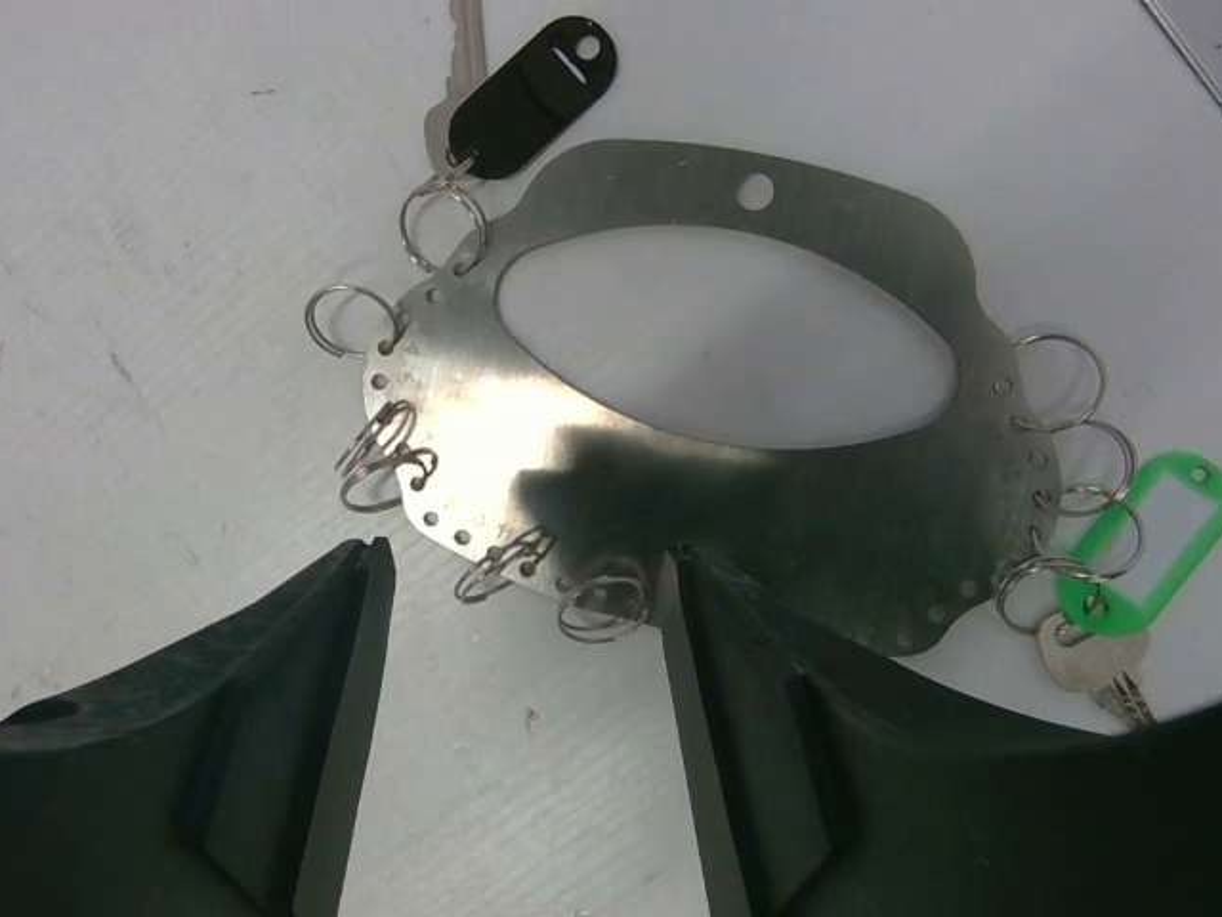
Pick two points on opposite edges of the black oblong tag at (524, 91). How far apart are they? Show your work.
True size ≈ 2.2 cm
Edge pixels: (502, 67), (560, 131)
Apparent size = √((560 − 502)² + (131 − 67)²) = 86 px
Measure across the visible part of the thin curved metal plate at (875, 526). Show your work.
True size ≈ 16.3 cm
Edge pixels: (407, 331), (1050, 444)
Apparent size = √((1050 − 407)² + (444 − 331)²) = 653 px
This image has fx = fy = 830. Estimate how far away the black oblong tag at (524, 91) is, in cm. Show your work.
Distance from the camera = focal length × true size ÷ apparent size = 830 × 2.2 ÷ 86 = 21.2 cm
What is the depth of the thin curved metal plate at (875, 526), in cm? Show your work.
Distance from the camera = focal length × true size ÷ apparent size = 830 × 16.3 ÷ 653 = 20.7 cm
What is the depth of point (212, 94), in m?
0.223
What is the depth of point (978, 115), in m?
0.198
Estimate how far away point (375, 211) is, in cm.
21.9
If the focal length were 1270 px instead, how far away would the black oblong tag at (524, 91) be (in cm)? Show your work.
Distance from the camera = focal length × true size ÷ apparent size = 1270 × 2.2 ÷ 86 = 32.5 cm
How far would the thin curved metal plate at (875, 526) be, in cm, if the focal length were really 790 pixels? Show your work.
Distance from the camera = focal length × true size ÷ apparent size = 790 × 16.3 ÷ 653 = 19.7 cm
